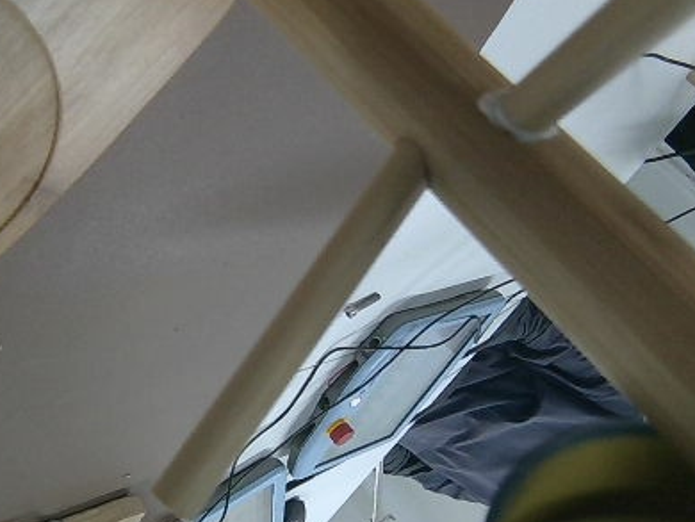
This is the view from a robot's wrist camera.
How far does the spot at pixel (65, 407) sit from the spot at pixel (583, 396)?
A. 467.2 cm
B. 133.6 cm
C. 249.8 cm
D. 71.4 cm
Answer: B.
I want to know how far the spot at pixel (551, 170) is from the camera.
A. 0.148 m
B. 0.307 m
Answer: A.
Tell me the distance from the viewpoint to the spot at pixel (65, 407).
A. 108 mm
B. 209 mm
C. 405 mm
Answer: C.
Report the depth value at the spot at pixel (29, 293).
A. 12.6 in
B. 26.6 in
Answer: A.
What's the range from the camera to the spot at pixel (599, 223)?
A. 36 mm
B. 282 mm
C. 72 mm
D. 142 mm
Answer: D.
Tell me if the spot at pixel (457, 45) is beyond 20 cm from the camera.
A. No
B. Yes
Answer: A.
